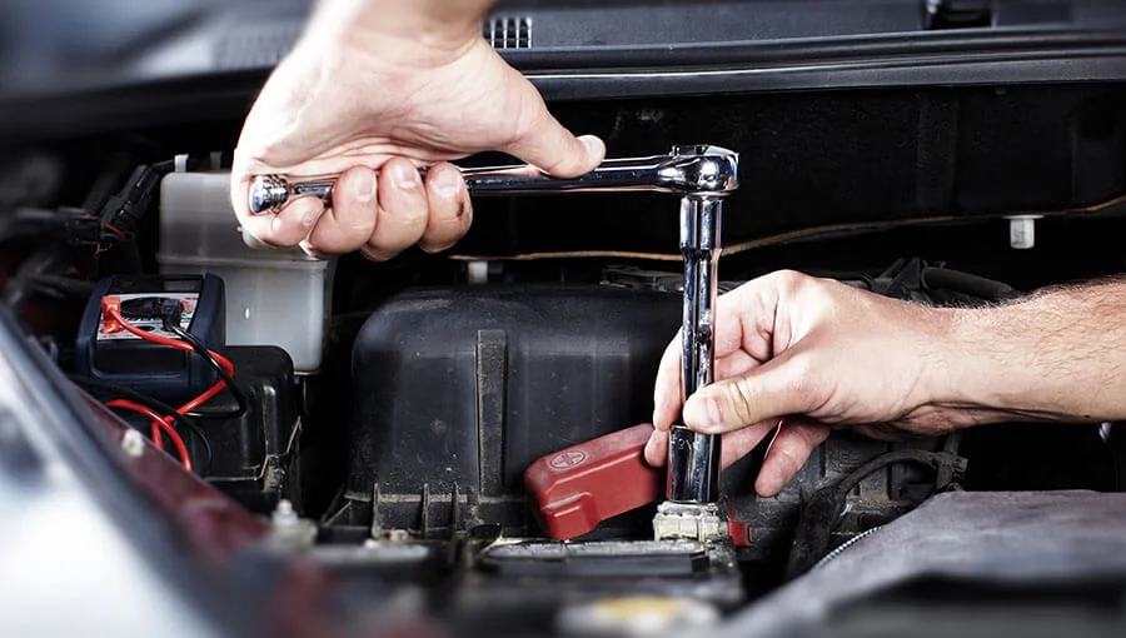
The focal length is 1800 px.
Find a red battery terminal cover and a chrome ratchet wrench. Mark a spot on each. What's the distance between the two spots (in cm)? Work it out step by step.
Red battery terminal cover: at (599, 486), depth: about 95.7 cm
Chrome ratchet wrench: at (699, 288), depth: about 90.9 cm
Offset across the image: about 11.5 cm
Depth offset = 95.7 - 90.9 = 4.8 cm
Straight-line distance = sqrt(offset across the image^2 + depth offset^2) = sqrt(11.5^2 + 4.8^2) = 12.5 cm
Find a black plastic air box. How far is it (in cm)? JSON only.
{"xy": [493, 393], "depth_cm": 100.0}
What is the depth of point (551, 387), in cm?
100.0
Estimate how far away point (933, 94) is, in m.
1.05
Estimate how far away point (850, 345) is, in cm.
93.6
